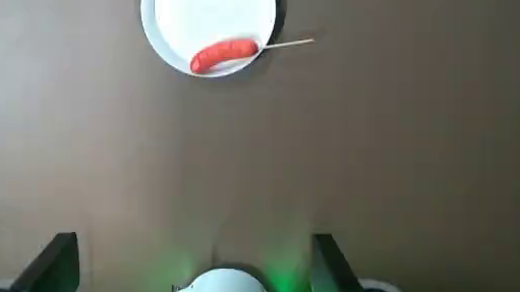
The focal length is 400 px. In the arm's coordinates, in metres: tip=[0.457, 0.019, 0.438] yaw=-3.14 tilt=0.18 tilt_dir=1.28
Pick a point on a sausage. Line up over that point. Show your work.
Sausage: pixel (225, 51)
Where the gripper would land: (228, 55)
Gap right in the image: about -0.004 m
Gap up in the image: about 0.006 m
Image right, in the arm's axes = (cos(yaw), sin(yaw)) = (cos(-3.14), sin(-3.14)) = (-1.000, -0.002)
Image up, in the arm's axes = (-sin(yaw), cos(yaw)) = (0.002, -1.000)
Move = gap right * image right + gap up * image up = -0.004 * (-1.000, -0.002) + 0.006 * (0.002, -1.000) = (0.004, -0.006) m
Goal = tip + move = (0.457, 0.019) + (0.004, -0.006) = (0.461, 0.013) m
Length of the move = sqrt(0.004^2 + (-0.006)^2) = 0.007 m
Lined up to begin with (within 0.02 m)? 0.007 < 0.02, so yes
